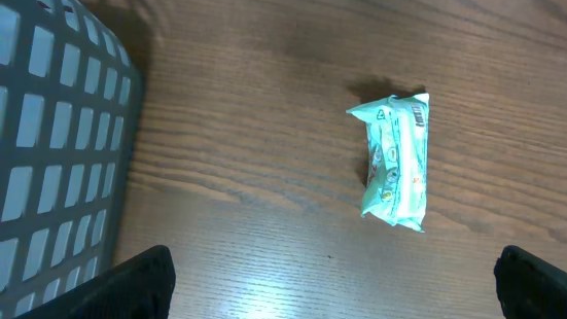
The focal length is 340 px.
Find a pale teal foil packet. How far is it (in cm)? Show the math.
Position in the image: (394, 115)
Opposite edges: (387, 98), (387, 221)
Size in pixels = 221 − 98 = 123 px
True size ≈ 10.5 cm
Distance = focal length × true size ÷ size in pixels = 340 × 10.5 ÷ 123 = 29.0 cm
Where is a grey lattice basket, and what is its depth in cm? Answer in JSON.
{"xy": [69, 78], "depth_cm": 18.8}
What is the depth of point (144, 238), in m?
0.306
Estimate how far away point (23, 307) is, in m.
0.178
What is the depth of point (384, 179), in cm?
28.2
